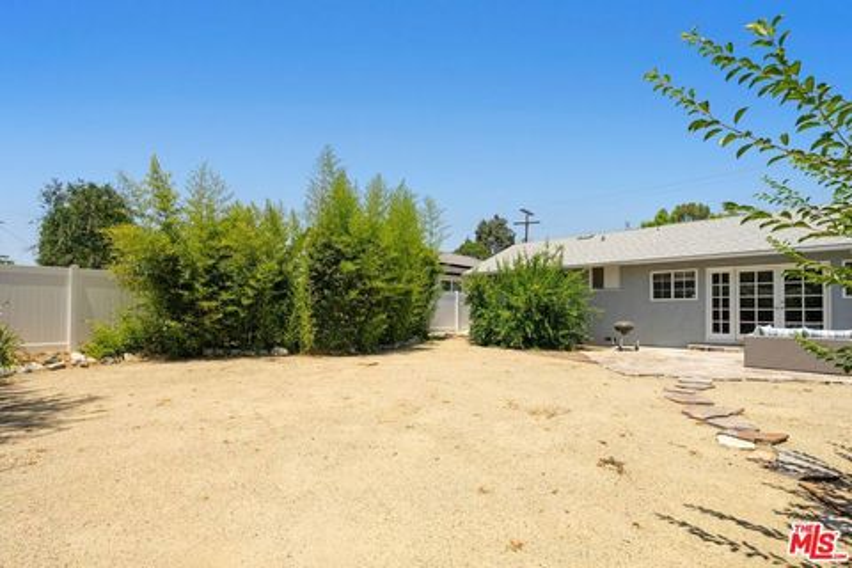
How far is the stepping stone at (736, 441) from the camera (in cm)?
471.9
